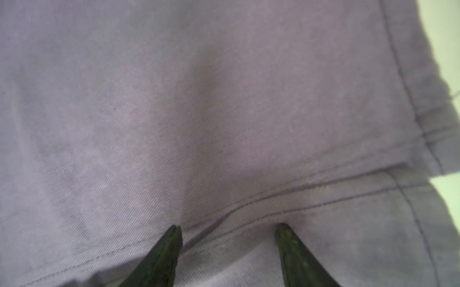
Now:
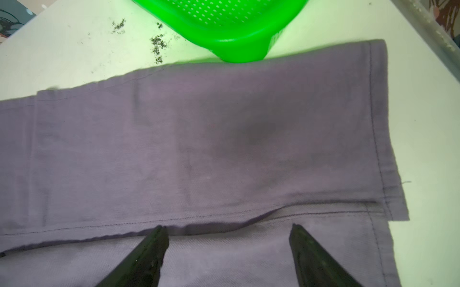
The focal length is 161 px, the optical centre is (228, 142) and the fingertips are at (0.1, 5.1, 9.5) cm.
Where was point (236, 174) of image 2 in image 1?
[145, 168]
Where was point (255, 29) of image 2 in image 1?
out of view
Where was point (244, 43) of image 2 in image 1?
out of view
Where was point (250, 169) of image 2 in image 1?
[166, 151]
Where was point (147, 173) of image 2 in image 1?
[11, 205]
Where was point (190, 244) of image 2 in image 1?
out of view
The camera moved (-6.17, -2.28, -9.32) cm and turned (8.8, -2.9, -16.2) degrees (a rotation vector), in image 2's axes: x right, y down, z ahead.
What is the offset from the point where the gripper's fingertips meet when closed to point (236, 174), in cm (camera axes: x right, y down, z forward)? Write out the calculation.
Same point in image 1: (145, 168)
Lens distortion: small
Without the rotation = (145, 168) rotated by (-8.8, 2.9, 16.2) degrees = (146, 169)
Shift in x = 146 - 236 = -90 px
Pixels from centre = 146 - 228 = -82 px
Depth = (focal length * move right - pixels from centre * move ahead) / shift = (161 * (-6.17) - (-82) * (-9.32)) / (-90) = (-993.37 - 764.24) / (-90) = -1757.61 / (-90) = 19.5 cm
Right of the camera ~ 1.0 cm
Down from the camera ~ 3.7 cm
Offset = (right, down, depth) - fingertips = (1.0, 3.7, 19.5) - (0.1, 5.1, 9.5) = (0.9, -1.4, 10.0) cm
Would the fingertips close on that exact spot? no
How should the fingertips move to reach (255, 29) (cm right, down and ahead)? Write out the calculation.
Same point in image 1: out of view, so can't triangulate
Estimated depth ~ 11.5 cm
Right of the camera ~ 1.9 cm
Down from the camera ~ -7.5 cm
Offset = (right, down, depth) - fingertips = (1.9, -7.5, 11.5) - (0.1, 5.1, 9.5) = (1.8, -12.6, 2.0) cm
Would the fingertips close on that exact spot? no
